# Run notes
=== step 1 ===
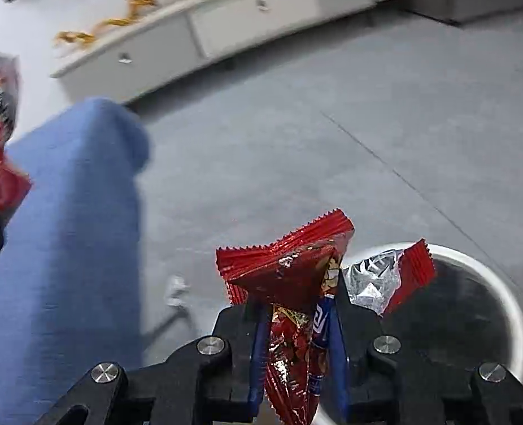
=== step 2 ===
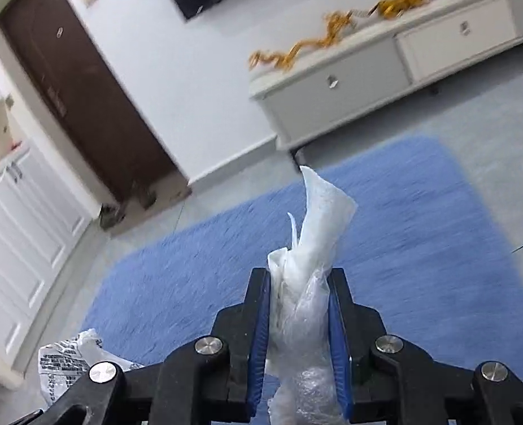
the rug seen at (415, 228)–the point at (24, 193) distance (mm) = 2449
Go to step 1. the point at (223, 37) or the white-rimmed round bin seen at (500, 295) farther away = point at (223, 37)
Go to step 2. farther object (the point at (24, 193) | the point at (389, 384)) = point at (24, 193)
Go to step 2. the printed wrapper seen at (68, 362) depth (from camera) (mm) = 172
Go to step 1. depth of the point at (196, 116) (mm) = 1350
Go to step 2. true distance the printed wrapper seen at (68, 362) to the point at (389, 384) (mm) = 185
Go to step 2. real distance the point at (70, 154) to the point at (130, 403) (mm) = 2758
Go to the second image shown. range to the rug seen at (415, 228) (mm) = 296
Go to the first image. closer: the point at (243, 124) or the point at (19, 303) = point at (19, 303)
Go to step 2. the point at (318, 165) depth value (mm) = 1484
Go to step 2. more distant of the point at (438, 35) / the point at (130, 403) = point at (438, 35)
